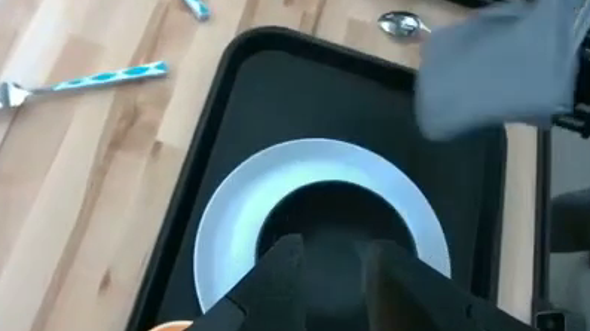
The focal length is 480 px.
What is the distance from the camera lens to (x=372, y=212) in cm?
53.2

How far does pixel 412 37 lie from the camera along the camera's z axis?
2.132 ft

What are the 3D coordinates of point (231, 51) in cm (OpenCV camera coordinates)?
(-7.6, -13.5, 57.1)

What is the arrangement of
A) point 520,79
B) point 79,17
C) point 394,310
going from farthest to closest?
1. point 79,17
2. point 520,79
3. point 394,310

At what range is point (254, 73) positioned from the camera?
0.580 metres

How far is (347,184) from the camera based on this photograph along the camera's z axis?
528 millimetres

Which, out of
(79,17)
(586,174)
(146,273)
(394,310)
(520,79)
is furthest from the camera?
(586,174)

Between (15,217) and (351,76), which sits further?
(351,76)

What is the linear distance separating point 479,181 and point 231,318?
57.3 centimetres

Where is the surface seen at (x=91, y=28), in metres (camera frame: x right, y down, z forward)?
(-0.237, -0.159, 0.559)

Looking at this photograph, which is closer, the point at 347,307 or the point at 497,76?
the point at 497,76

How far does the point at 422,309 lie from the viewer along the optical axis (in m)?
0.070

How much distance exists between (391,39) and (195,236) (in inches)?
14.36

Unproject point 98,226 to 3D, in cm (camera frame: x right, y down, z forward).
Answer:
(-19.8, 6.1, 48.2)

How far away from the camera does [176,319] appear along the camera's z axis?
18.27 inches

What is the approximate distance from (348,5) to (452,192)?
0.283 metres

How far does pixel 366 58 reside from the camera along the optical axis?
60.3cm

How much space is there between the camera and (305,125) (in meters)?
0.569

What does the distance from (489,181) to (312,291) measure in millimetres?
263

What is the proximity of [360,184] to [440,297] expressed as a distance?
46.6 cm

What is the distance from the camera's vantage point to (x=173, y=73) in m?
0.559

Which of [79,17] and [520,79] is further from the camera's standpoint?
[79,17]

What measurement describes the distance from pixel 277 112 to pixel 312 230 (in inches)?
5.75
